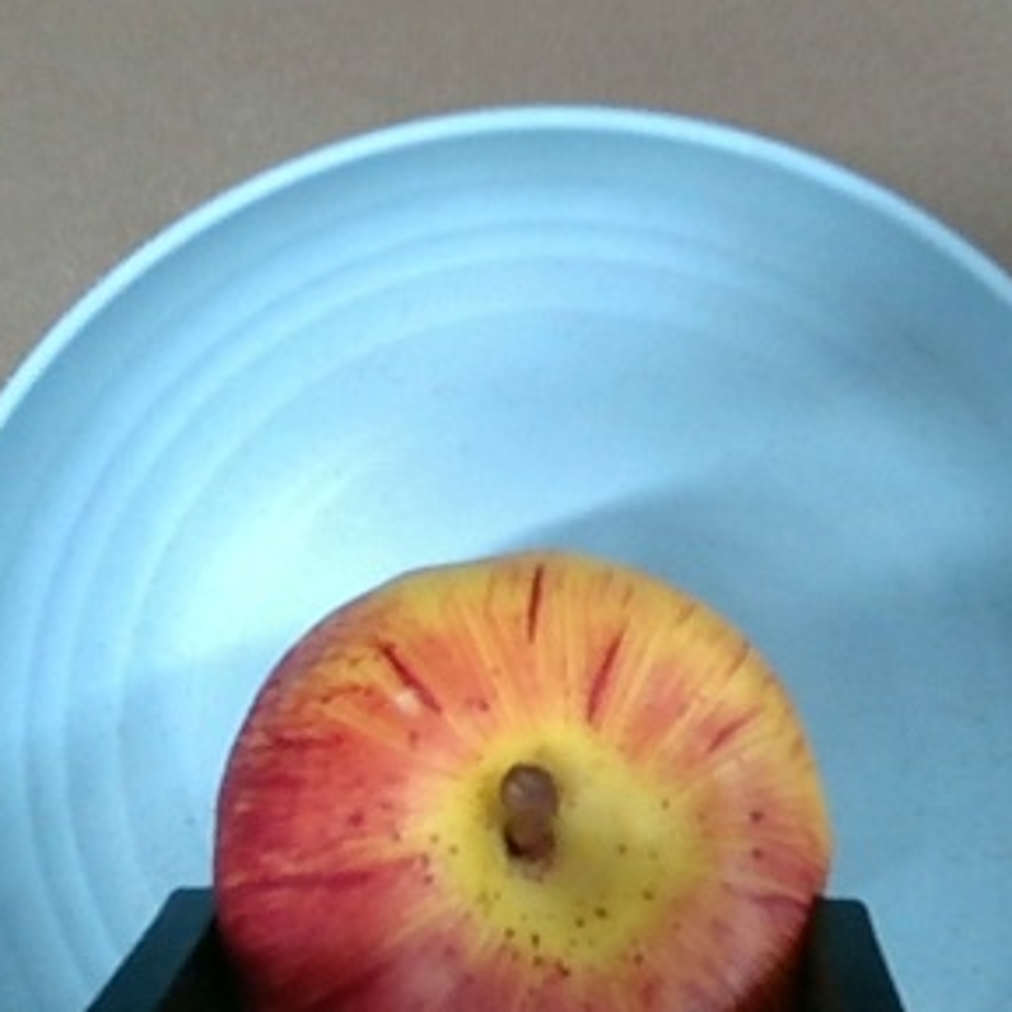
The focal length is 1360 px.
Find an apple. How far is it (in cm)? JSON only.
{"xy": [527, 838], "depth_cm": 13.8}
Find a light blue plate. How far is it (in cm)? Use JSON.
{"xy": [674, 348], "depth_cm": 21.5}
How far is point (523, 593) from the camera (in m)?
0.145
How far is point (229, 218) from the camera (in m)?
0.193
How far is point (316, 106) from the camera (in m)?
0.218
